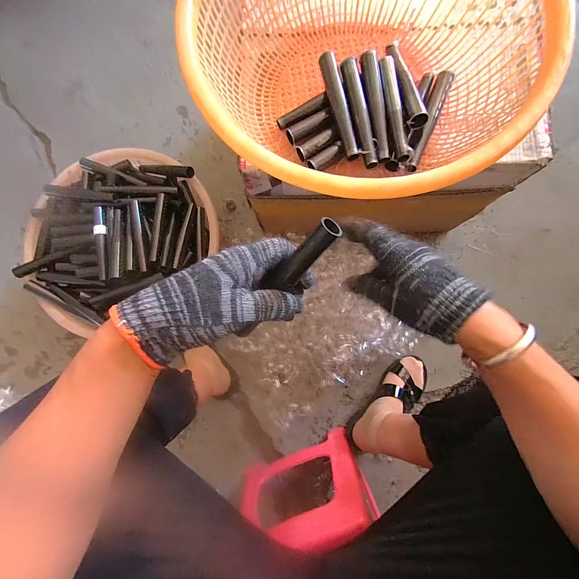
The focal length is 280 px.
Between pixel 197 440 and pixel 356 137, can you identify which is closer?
pixel 356 137

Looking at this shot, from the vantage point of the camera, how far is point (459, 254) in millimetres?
685

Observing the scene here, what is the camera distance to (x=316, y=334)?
24.40 inches

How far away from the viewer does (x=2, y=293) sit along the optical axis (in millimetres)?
721

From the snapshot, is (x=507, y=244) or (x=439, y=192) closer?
(x=439, y=192)

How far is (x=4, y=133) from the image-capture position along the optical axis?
0.762 metres

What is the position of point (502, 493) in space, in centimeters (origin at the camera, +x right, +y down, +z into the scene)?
(23.8, 22.9, 31.6)

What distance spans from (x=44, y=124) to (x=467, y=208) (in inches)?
42.27

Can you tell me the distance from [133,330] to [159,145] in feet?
2.364

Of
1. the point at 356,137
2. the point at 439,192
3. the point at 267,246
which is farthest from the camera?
the point at 439,192

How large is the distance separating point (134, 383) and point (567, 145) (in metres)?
1.068

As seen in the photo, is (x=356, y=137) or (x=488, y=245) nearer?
(x=356, y=137)

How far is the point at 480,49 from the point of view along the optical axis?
371mm

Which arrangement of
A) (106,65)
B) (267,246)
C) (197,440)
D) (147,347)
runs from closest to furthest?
(147,347) < (267,246) < (197,440) < (106,65)

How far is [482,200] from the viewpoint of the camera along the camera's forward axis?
52.4cm

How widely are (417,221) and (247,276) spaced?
0.547 meters

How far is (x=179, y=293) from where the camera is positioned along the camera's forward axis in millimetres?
191

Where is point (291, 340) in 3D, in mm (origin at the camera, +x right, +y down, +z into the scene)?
(6, 119, 659)

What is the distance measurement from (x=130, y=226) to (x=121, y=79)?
49.1cm

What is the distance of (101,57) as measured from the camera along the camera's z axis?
749 millimetres

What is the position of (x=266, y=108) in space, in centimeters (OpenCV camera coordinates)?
(-3.5, -27.1, 42.3)

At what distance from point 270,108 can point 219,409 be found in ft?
2.035

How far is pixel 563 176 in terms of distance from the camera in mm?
690
